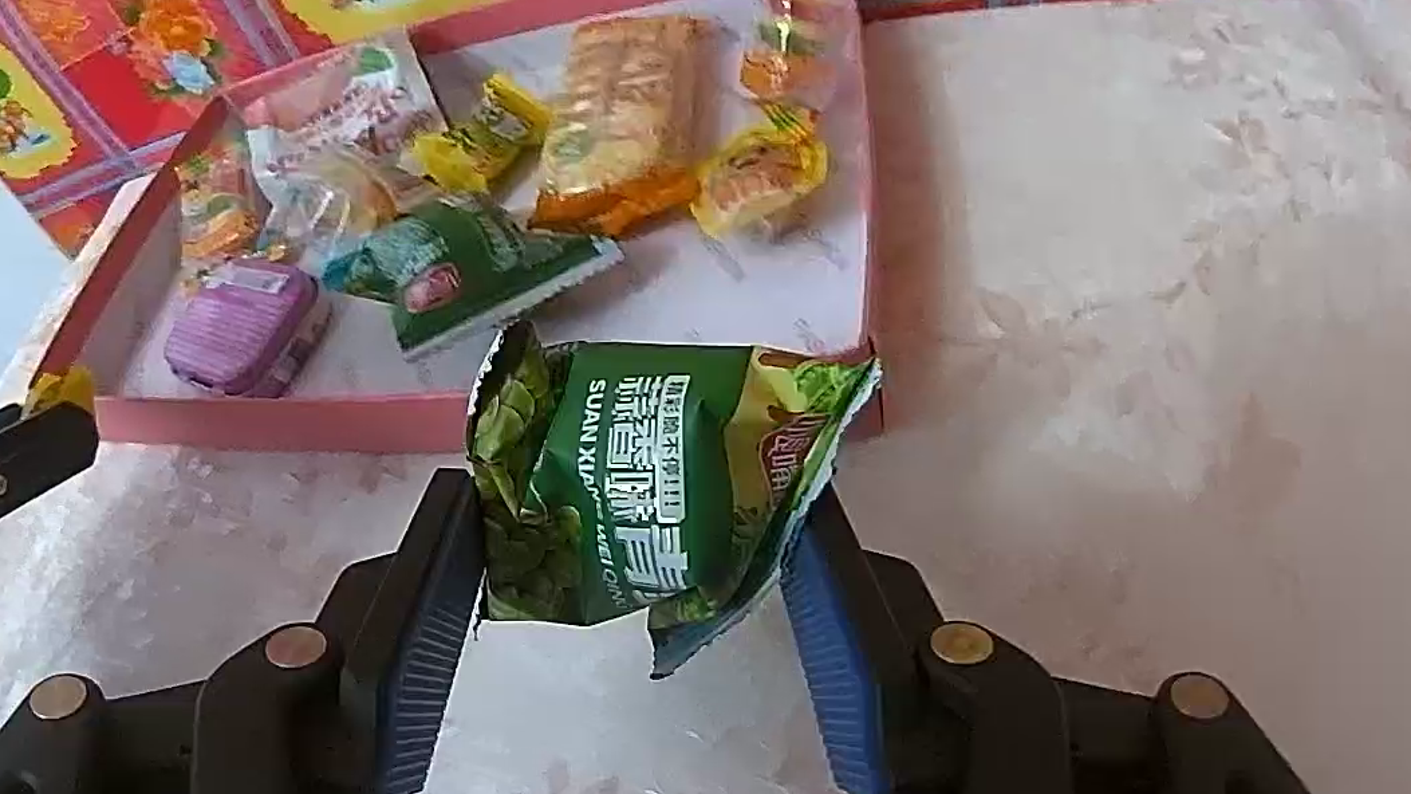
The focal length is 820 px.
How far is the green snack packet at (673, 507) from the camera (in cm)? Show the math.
Physical span ≈ 4.3 cm
Opposite edges: (479, 488), (803, 521)
Span in pixels = √((803 − 479)² + (521 − 488)²) = 326 px
Distance = focal length × physical span ÷ span in pixels = 820 × 4.3 ÷ 326 = 10.8 cm
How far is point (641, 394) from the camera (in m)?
0.105
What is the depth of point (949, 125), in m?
0.220
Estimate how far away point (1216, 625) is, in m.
0.111
